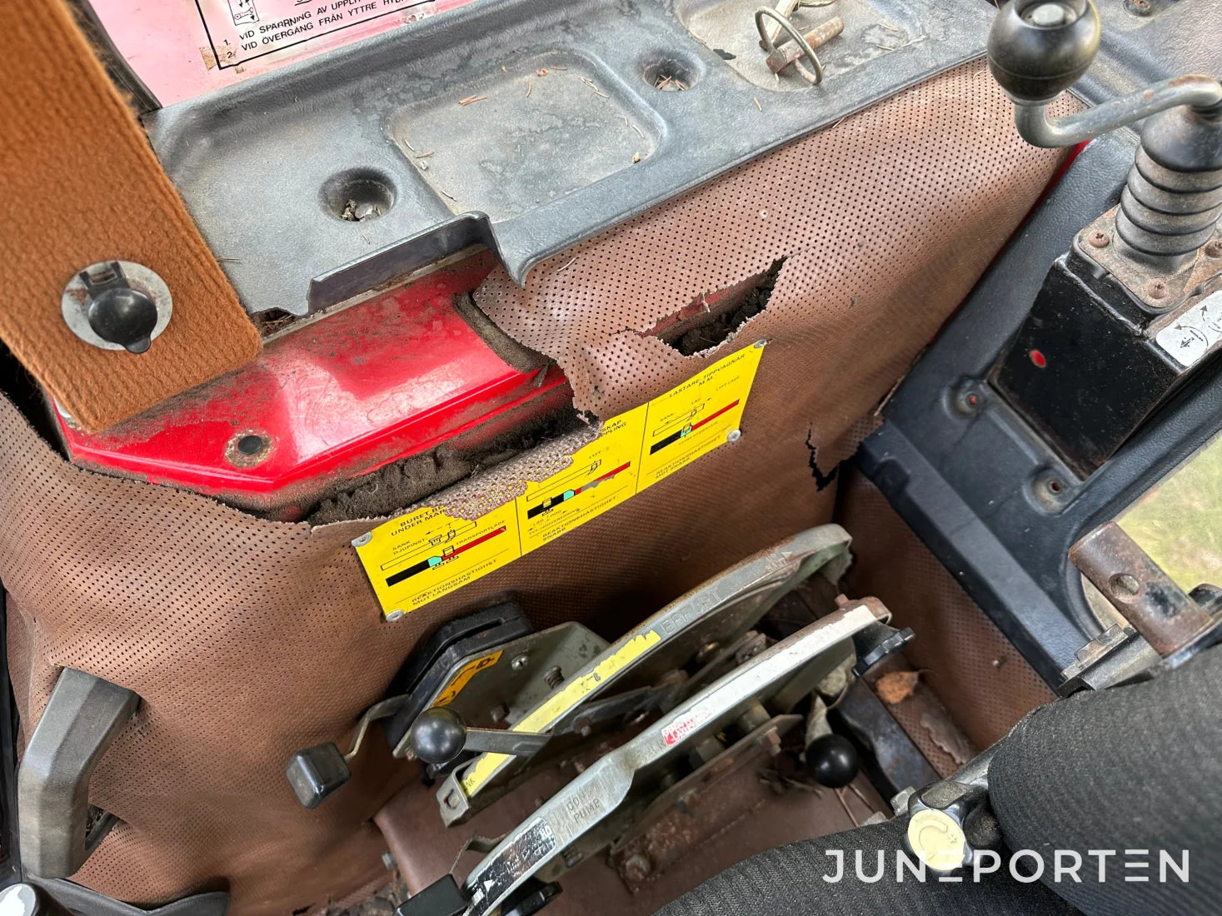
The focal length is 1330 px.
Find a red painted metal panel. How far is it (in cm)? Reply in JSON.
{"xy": [332, 400], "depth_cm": 76.1}
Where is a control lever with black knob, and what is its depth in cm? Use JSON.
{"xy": [460, 739], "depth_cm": 81.4}
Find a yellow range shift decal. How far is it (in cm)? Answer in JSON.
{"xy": [565, 496], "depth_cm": 86.6}
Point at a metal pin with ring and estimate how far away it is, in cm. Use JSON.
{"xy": [798, 42], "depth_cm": 83.5}
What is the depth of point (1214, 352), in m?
0.842
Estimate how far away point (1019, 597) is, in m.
1.000
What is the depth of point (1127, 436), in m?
0.898
